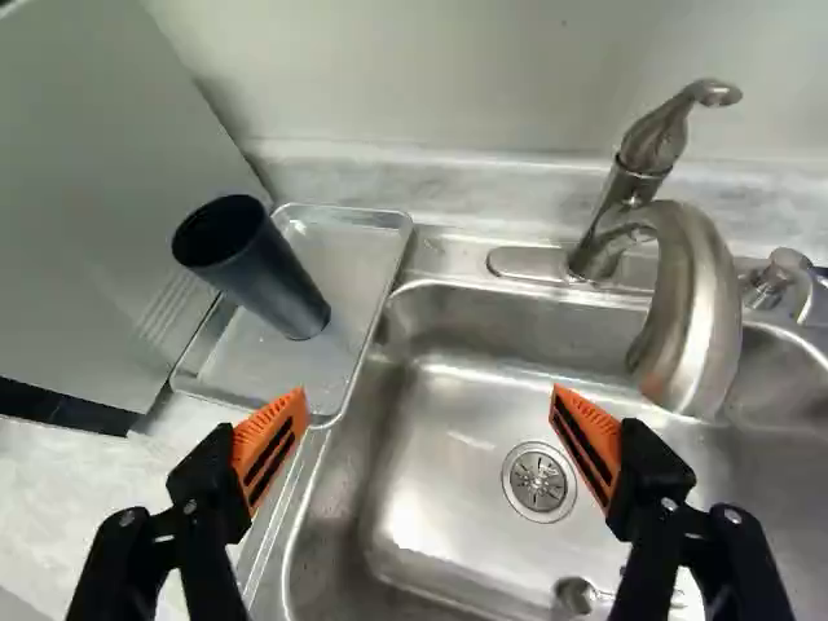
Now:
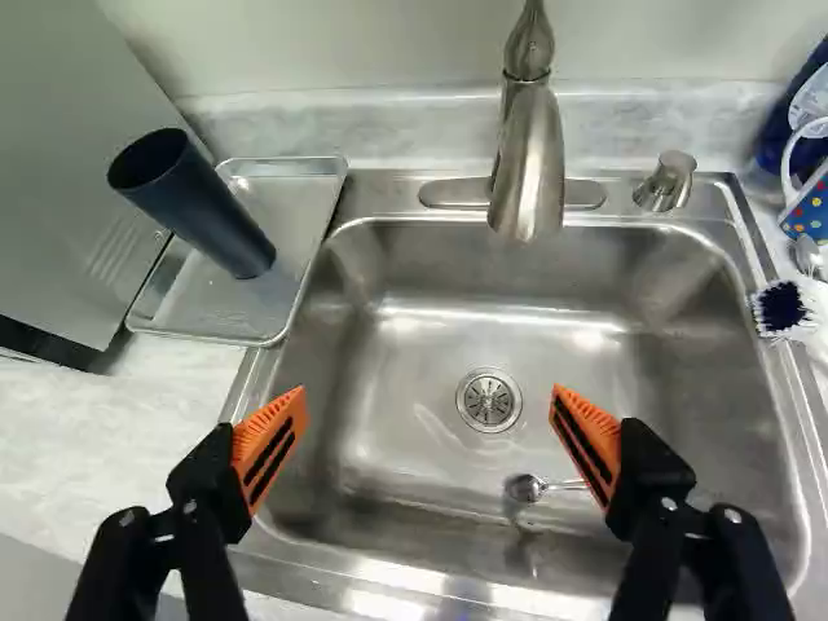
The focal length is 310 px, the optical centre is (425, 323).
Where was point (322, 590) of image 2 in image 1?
out of view
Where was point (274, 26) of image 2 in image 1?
[355, 80]
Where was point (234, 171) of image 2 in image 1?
[291, 215]
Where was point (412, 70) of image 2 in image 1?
[495, 134]
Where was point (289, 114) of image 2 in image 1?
[356, 166]
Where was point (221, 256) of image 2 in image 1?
[278, 322]
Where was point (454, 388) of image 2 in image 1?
[500, 462]
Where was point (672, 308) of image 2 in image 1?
[766, 409]
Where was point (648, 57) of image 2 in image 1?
[765, 143]
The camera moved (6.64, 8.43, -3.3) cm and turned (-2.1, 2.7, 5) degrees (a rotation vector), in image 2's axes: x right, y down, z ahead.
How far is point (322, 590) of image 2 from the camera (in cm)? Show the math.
Match in image 1: out of view, so can't triangulate
Estimated depth ≈ 27.5 cm
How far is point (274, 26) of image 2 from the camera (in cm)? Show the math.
Match in image 1: (355, 80)
Lens distortion: too large to triangulate
Estimated depth ≈ 38.7 cm
